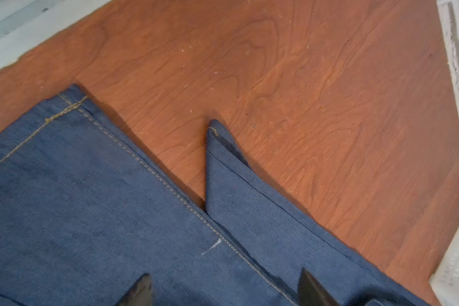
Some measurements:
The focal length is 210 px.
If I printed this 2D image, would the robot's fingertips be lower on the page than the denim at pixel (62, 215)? Yes.
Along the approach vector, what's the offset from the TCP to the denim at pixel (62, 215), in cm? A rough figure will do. Around 7 centimetres to go.
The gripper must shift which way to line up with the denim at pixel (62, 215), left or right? Left, that's it.
